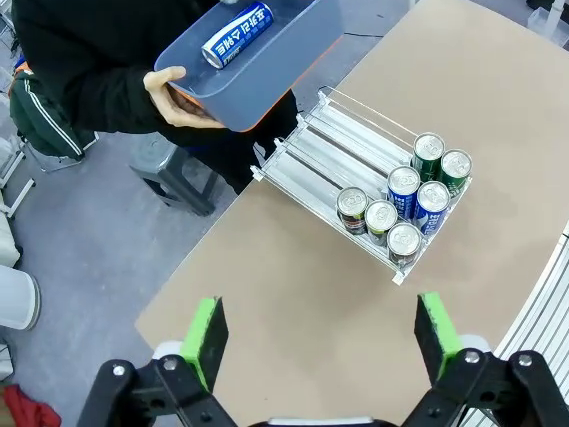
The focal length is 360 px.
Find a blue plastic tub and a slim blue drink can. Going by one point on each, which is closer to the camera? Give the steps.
Blue plastic tub: pixel (238, 92), depth ≈ 45.7 cm
Slim blue drink can: pixel (434, 199), depth ≈ 53.3 cm
Compare the depths: 45.7 < 53.3
Answer: blue plastic tub
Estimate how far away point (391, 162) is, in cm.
71.9
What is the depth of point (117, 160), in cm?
201.8
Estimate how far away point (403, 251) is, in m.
0.53
